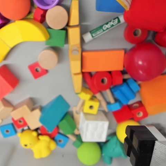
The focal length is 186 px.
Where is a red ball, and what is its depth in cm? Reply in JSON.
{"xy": [145, 61], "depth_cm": 34.3}
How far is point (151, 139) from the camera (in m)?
0.096
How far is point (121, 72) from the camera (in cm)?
42.4
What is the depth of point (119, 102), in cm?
42.0
